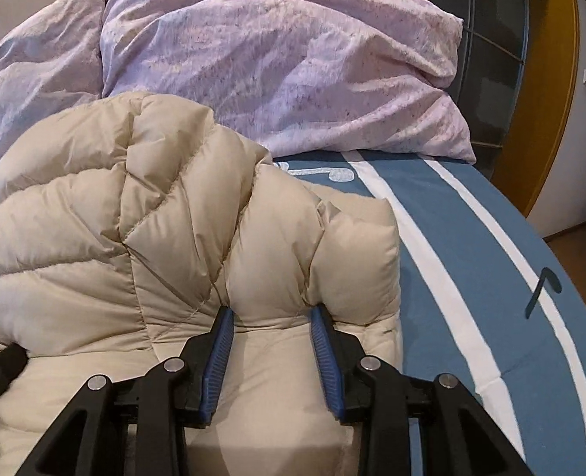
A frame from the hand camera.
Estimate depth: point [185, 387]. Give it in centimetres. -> 6.6 cm, roughly.
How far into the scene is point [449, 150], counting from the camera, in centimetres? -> That's 32.8 cm.
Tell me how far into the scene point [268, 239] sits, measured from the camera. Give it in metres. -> 0.110 m.
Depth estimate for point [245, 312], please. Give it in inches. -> It's roughly 4.6 in from the lens.
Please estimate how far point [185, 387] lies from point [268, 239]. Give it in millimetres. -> Around 65 mm, point to point.
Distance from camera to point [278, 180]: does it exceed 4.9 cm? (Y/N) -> Y
